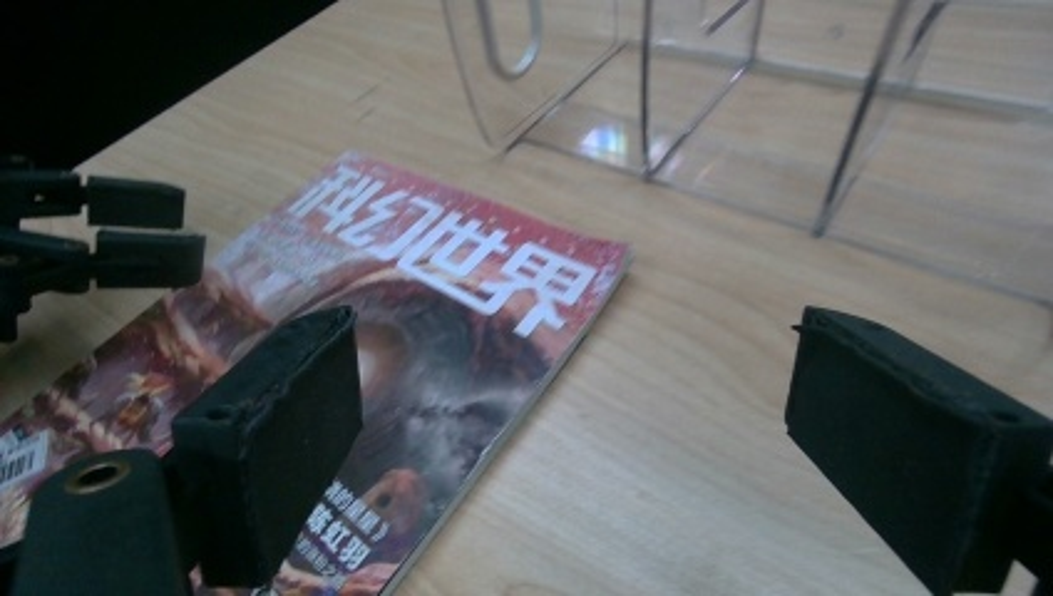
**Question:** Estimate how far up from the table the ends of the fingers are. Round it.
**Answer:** 8 cm

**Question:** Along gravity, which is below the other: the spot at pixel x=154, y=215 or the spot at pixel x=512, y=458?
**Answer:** the spot at pixel x=512, y=458

